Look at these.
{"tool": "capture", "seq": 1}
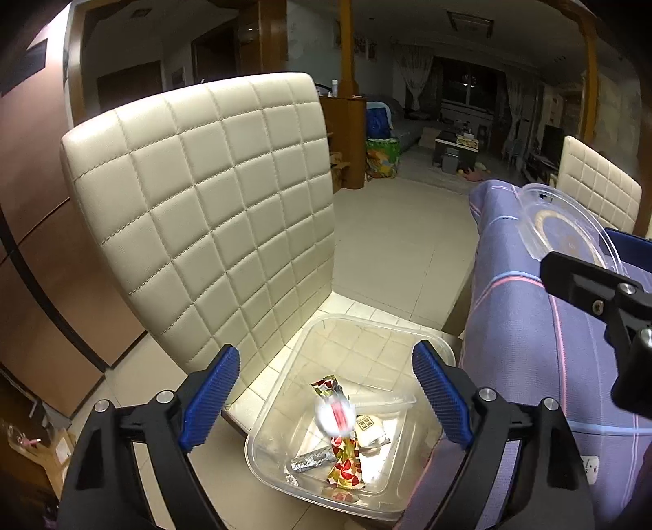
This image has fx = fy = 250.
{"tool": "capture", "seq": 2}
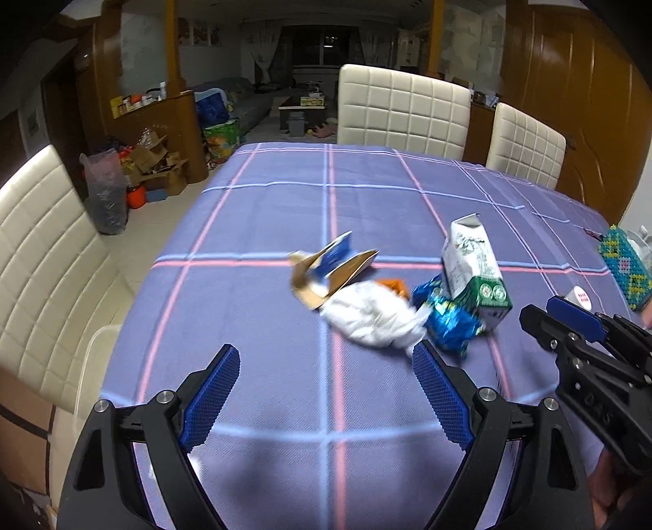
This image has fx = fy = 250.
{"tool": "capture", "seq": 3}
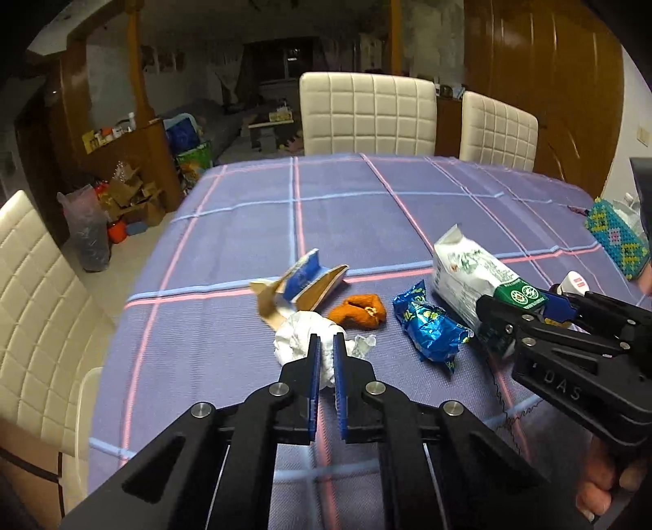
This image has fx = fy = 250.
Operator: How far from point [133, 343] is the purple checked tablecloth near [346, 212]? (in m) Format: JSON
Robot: {"result_m": 0.30}
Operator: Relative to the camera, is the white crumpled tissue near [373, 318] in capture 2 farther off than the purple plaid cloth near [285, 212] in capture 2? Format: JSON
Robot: {"result": false}
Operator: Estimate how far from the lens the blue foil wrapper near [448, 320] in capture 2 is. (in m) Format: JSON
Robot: {"result_m": 0.18}
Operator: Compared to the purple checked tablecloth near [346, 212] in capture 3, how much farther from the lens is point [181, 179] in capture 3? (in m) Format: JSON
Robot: {"result_m": 1.77}
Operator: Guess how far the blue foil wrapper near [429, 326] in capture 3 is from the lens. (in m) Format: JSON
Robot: {"result_m": 0.17}
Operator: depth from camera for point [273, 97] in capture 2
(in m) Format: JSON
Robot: {"result_m": 3.80}
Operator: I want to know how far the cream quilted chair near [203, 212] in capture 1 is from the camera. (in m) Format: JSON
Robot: {"result_m": 0.26}
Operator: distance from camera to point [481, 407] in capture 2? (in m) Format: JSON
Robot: {"result_m": 0.06}
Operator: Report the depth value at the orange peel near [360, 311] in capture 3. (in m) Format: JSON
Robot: {"result_m": 0.19}
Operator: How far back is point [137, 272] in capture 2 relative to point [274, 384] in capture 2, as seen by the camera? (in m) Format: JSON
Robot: {"result_m": 1.10}
